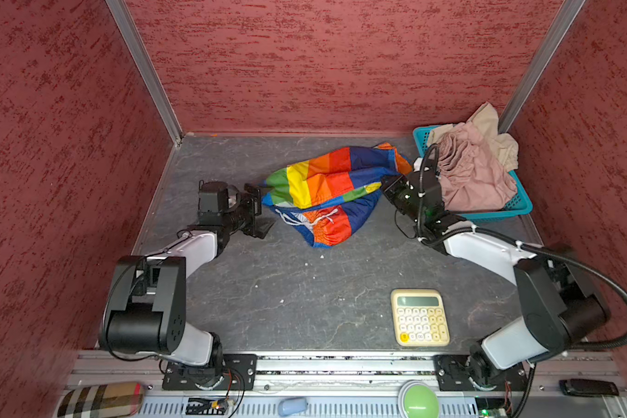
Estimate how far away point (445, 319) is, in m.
0.814
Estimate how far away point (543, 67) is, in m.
1.038
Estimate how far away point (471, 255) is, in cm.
61.1
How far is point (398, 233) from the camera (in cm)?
80.0
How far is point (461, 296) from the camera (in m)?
0.872
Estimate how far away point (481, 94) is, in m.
1.136
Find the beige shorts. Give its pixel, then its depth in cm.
(486, 119), 113.2 cm
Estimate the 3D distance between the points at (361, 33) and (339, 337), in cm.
81.7
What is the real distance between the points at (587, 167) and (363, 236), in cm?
60.8
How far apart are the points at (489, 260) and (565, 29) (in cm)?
77.9
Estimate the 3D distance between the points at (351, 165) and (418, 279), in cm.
39.1
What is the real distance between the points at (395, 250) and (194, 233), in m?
0.565
